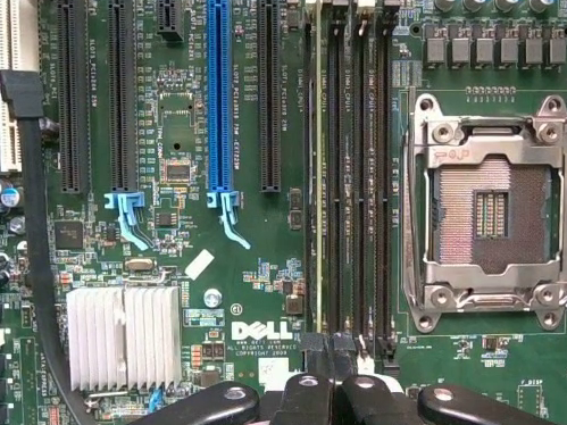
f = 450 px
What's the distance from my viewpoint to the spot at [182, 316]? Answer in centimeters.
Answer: 19.8 cm
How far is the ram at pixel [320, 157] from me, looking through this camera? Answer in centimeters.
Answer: 17.3 cm
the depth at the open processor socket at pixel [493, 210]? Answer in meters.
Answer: 0.192 m
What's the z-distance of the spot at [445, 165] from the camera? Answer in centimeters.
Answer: 18.9 cm
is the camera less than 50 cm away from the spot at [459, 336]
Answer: yes
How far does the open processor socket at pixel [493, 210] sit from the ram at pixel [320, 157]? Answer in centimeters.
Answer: 8.2 cm
